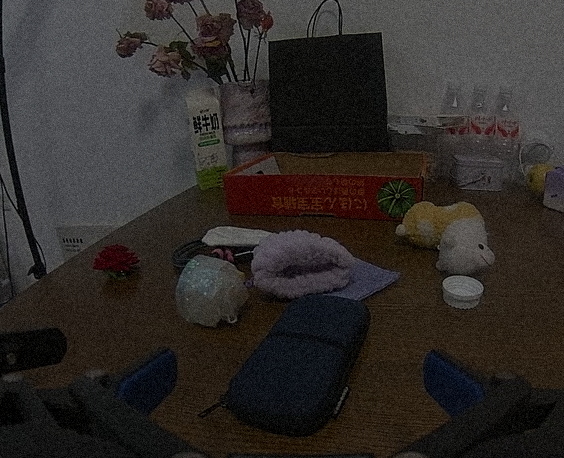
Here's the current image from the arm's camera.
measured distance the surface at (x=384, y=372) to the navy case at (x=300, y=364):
2.7 in.
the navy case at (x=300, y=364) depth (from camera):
9.7 in.
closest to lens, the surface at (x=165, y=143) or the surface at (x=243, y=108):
The surface at (x=243, y=108).
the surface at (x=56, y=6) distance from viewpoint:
39.8 in.
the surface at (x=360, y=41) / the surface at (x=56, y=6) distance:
43.5 in.
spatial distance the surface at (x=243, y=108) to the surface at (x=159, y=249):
16.8 in.
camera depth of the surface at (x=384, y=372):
10.4 in.
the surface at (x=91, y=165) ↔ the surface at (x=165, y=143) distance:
13.2 in.
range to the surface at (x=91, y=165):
46.7 in.
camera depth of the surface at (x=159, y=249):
21.5 in.
